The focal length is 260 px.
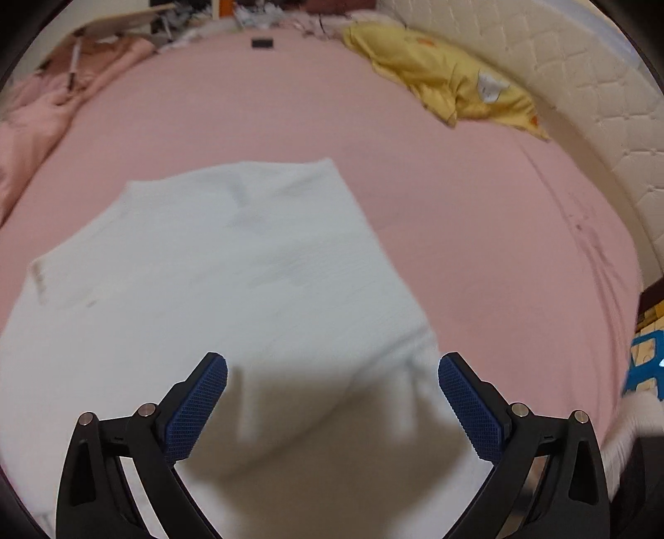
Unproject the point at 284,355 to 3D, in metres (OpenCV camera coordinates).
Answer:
(-0.028, 0.044, 0.149)

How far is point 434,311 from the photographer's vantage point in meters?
0.185

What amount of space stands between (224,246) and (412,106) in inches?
15.94

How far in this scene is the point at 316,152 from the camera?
0.822ft

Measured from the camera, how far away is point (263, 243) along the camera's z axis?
7.15 inches

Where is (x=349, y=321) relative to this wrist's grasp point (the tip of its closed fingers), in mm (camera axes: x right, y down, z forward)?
(12, -9, 33)

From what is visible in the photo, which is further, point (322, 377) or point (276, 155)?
point (276, 155)

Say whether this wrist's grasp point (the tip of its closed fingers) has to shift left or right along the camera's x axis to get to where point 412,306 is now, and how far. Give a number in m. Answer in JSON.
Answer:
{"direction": "right", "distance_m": 0.056}

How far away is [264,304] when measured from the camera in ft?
0.532

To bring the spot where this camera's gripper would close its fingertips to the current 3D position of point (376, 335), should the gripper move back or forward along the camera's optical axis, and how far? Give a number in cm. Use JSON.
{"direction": "forward", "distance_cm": 3.0}

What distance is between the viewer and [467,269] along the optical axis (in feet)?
0.684

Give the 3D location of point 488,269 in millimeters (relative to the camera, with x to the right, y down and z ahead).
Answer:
(151, -12, 213)

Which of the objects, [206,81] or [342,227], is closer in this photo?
[342,227]

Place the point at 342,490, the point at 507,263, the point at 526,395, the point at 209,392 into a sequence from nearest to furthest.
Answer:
the point at 209,392
the point at 342,490
the point at 526,395
the point at 507,263

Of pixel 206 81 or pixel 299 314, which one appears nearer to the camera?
pixel 299 314

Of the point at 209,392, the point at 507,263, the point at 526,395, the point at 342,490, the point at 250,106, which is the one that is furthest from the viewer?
the point at 250,106

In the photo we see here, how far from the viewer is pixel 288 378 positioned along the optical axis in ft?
0.471

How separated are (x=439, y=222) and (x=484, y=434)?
20.6 centimetres

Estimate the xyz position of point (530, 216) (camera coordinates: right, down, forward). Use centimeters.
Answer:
(27.5, -9.1, 26.8)

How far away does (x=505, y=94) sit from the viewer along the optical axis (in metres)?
0.340

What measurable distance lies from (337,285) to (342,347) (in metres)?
0.043

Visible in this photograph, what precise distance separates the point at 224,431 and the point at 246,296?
0.088m

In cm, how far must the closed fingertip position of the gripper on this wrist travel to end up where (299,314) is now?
4.0

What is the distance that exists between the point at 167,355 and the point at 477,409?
17.0 cm

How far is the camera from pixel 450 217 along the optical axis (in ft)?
0.772

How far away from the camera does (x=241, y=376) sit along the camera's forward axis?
0.140 metres

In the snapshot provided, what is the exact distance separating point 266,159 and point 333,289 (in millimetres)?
161
